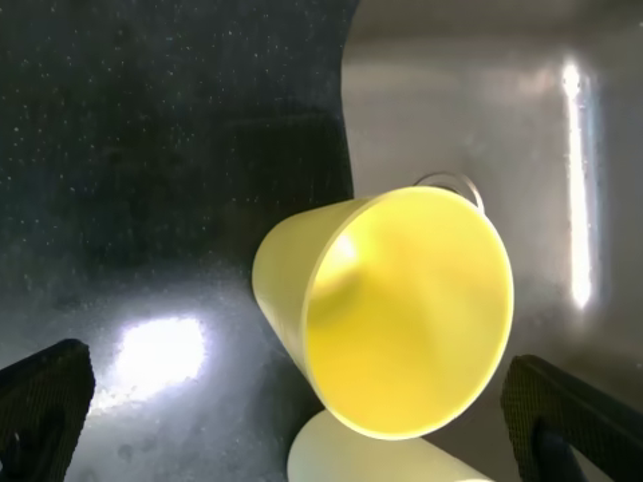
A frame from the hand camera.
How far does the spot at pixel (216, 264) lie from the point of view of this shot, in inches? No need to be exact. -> ~7in.
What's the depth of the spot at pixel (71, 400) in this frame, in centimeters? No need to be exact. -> ~9cm.
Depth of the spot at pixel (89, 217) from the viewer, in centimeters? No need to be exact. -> ~16cm.
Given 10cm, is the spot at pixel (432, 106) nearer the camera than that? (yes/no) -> No.
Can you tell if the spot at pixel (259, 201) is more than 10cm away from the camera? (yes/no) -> Yes.
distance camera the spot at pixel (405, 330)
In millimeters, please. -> ~185mm.
